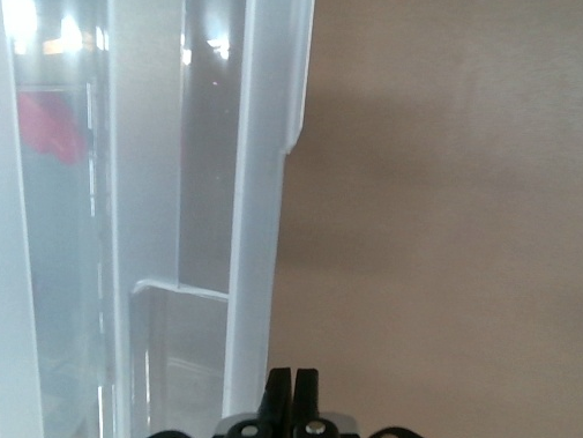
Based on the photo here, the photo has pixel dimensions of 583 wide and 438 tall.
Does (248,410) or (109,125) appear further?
(109,125)

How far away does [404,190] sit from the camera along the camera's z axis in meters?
0.296

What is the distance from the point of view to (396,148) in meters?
0.292

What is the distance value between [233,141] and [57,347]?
16.2cm

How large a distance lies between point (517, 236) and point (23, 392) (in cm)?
29.8

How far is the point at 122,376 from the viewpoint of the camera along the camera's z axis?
0.297m

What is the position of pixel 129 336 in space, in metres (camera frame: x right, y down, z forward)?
(-0.105, 0.077, 0.296)

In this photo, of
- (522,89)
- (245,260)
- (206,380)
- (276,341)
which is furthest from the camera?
(276,341)

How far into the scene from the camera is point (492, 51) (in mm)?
262

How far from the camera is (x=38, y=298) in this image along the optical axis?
0.253 metres

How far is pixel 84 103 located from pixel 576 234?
1.015ft

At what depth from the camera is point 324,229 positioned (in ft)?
1.047

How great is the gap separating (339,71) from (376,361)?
0.210m

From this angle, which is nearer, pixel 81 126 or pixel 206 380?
pixel 81 126

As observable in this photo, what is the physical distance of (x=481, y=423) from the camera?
0.317 m

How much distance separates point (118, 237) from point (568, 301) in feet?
0.967

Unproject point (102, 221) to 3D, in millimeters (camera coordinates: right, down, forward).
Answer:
(-117, 2, 283)

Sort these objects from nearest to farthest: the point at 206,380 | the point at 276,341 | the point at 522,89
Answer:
1. the point at 522,89
2. the point at 206,380
3. the point at 276,341

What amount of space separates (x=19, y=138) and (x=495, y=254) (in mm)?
288

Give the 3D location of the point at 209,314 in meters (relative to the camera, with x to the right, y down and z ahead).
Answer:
(-0.056, 0.066, 0.311)

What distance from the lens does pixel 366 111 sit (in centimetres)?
29.2

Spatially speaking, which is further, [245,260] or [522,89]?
[522,89]

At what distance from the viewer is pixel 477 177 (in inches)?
11.06
